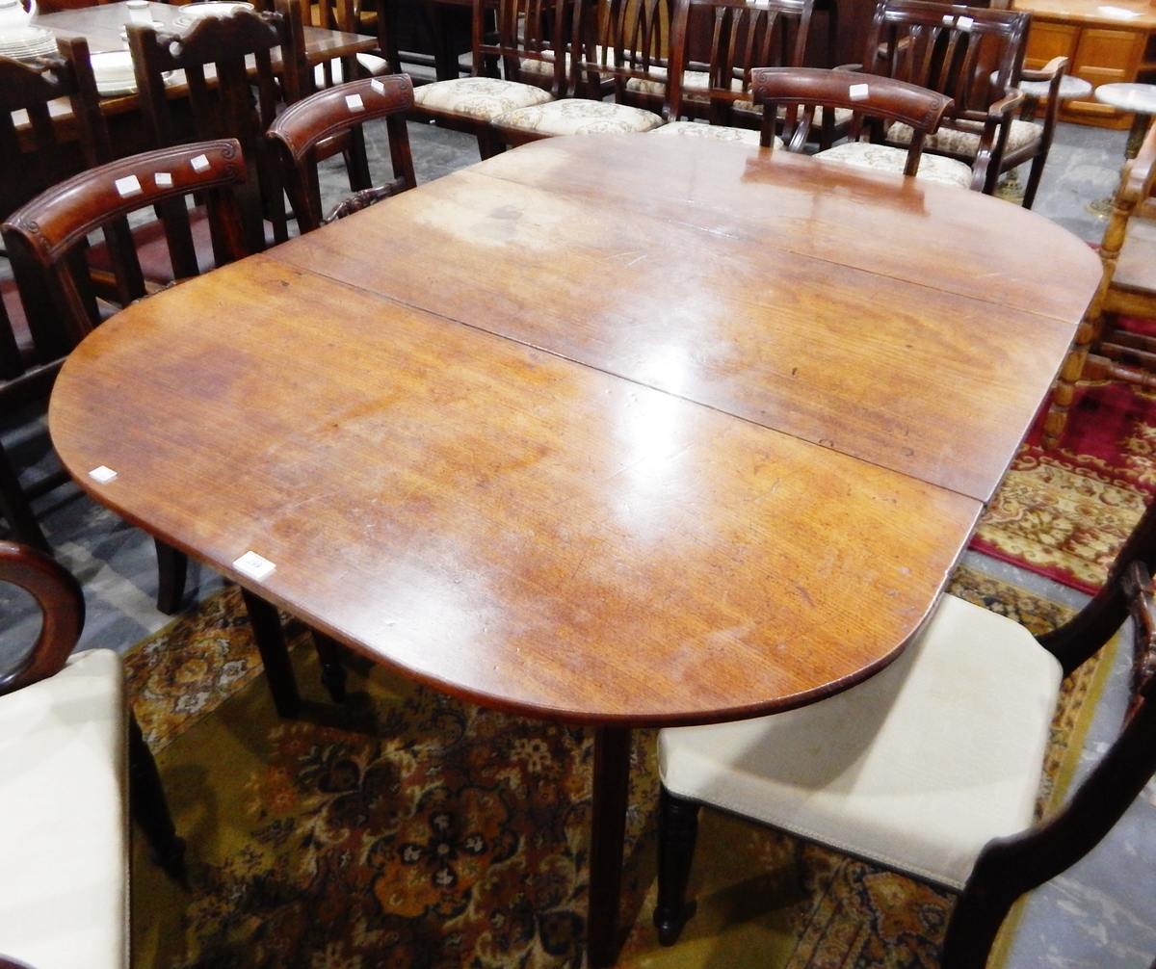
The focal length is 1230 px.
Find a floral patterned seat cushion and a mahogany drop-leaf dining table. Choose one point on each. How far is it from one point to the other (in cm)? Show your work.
Floral patterned seat cushion: pixel (579, 118), depth: about 332.6 cm
Mahogany drop-leaf dining table: pixel (600, 427), depth: about 147.4 cm
Difference in the image plane: about 92.4 cm
Depth difference = 332.6 - 147.4 = 185.2 cm
Total distance = sqrt(difference in the image plane^2 + depth difference^2) = sqrt(92.4^2 + 185.2^2) = 207.0 cm
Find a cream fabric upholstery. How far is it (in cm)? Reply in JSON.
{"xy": [895, 751], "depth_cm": 141.9}
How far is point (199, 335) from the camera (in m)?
1.620
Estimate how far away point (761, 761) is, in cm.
141.7
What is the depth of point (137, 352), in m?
1.585
